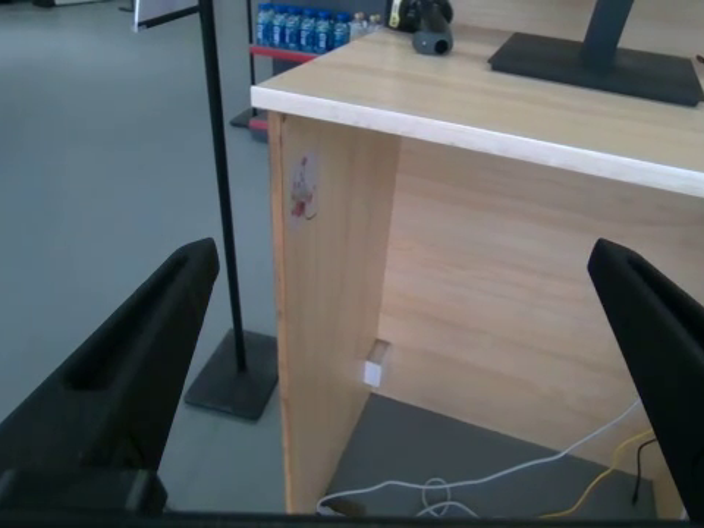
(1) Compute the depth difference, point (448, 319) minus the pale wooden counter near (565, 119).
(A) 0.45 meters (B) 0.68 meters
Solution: (B) 0.68 meters
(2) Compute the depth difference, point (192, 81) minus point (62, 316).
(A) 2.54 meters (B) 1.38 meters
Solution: (B) 1.38 meters
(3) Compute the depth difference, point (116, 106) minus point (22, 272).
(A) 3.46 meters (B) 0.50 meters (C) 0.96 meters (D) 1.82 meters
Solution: (C) 0.96 meters
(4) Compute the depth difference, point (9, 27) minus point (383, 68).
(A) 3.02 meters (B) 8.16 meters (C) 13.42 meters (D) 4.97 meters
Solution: (A) 3.02 meters
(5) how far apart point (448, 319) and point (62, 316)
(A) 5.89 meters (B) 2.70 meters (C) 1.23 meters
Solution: (C) 1.23 meters
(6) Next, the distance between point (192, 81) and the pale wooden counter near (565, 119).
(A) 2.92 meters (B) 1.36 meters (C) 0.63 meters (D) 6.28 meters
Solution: (A) 2.92 meters
